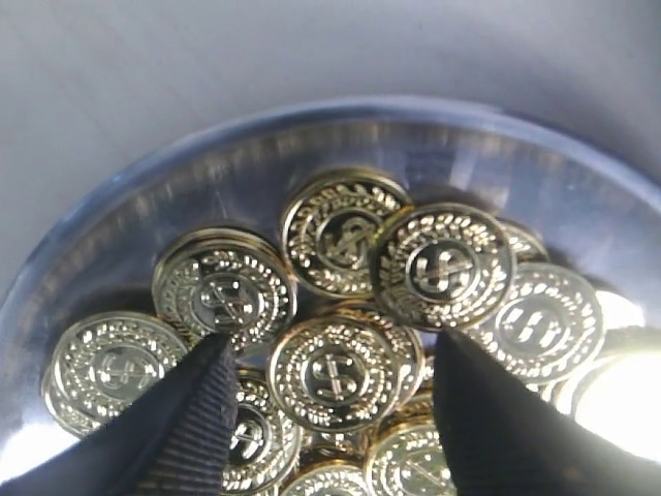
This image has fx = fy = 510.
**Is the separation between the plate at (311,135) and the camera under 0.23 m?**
Yes

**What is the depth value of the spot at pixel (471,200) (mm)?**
116 mm

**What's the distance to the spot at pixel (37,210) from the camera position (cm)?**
12.8 cm

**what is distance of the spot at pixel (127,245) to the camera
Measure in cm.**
12.1 cm

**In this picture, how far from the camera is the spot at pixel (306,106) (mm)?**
109 mm

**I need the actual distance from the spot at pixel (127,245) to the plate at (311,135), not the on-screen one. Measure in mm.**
51 mm

